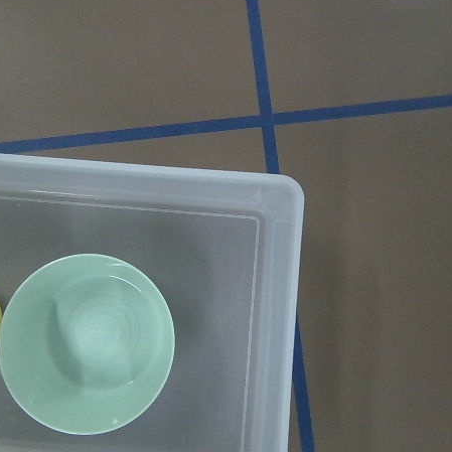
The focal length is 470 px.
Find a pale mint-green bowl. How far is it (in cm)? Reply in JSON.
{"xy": [87, 338], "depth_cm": 36.3}
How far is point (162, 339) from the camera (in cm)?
35.1
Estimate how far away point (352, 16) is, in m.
0.390
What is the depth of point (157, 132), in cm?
38.1
